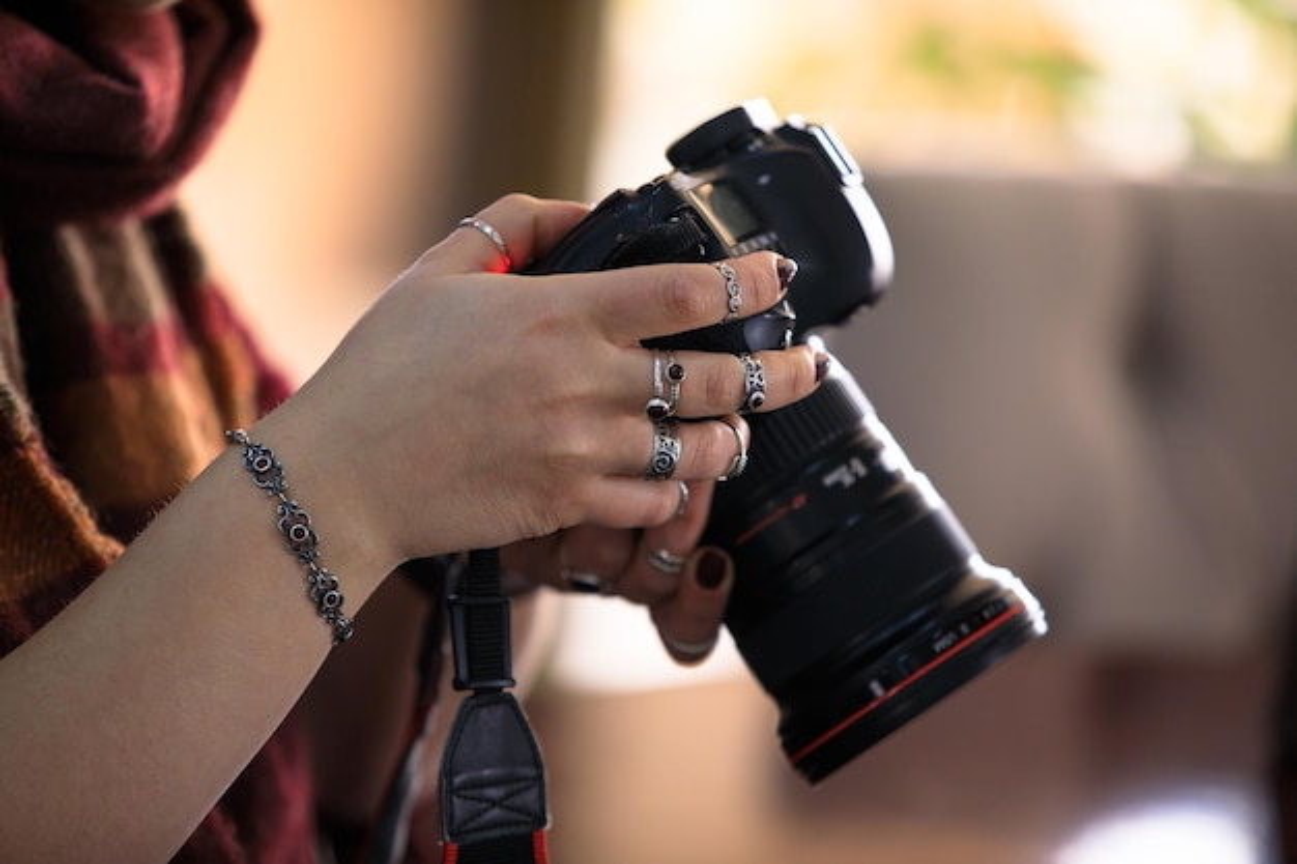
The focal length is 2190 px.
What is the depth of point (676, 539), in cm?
71.0
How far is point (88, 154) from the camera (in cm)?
72.1
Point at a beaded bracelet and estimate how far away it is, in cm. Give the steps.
Position in the image: (295, 533)
Edge pixels: (241, 429), (349, 637)
Span in pixels = sqrt((349 - 241)^2 + (637 - 429)^2) = 234 px
Actual span ≈ 6.4 cm
Distance = focal length * actual span / span in pixels = 2190 * 6.4 / 234 = 59.9 cm
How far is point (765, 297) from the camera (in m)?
0.628
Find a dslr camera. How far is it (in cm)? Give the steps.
Position in the image: (815, 461)
Edge pixels: (715, 119), (902, 722)
Span in pixels = sqrt((902 - 715)^2 + (722 - 119)^2) = 631 px
Actual span ≈ 19.9 cm
Distance = focal length * actual span / span in pixels = 2190 * 19.9 / 631 = 69.1 cm
